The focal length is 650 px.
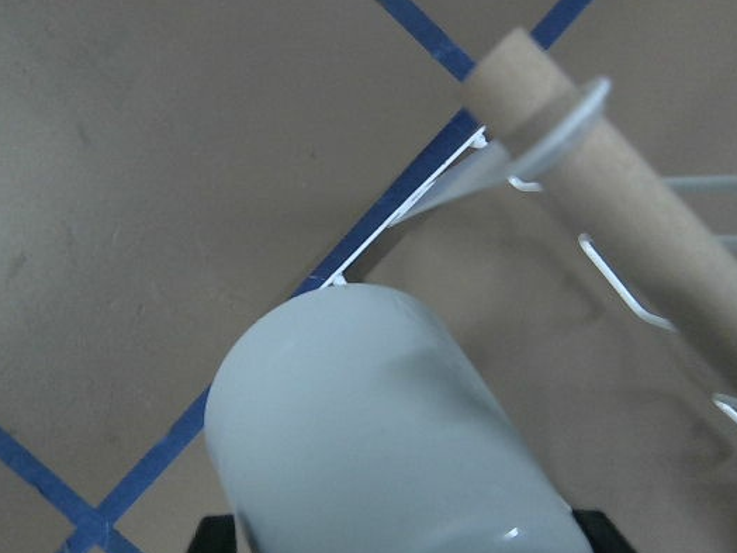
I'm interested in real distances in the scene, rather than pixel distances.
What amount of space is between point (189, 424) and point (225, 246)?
0.239 ft

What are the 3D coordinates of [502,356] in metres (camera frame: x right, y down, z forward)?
(0.055, 0.033, 0.268)

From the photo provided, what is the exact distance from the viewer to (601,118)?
0.266m

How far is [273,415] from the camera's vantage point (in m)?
0.151

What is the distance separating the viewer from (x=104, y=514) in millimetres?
257

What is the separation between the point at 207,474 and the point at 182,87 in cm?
15.5

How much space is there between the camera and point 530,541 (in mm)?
122

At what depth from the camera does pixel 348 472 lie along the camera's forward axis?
134 mm

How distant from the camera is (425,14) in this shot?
10.36 inches

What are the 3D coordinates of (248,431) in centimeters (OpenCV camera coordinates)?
(-2.9, 3.7, 15.5)

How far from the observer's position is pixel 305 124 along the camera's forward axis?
0.261 metres

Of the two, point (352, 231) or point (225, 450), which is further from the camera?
point (352, 231)

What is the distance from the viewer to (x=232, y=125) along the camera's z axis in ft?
0.848

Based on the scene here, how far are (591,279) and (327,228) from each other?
110mm

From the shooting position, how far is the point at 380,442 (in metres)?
0.136

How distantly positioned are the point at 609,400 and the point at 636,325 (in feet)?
0.108

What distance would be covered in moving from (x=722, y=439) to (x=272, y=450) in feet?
0.707

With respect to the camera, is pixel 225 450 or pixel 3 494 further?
pixel 3 494

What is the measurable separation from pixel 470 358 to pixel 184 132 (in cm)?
14.6

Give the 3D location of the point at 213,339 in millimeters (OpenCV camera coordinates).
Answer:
(-62, 25, 259)
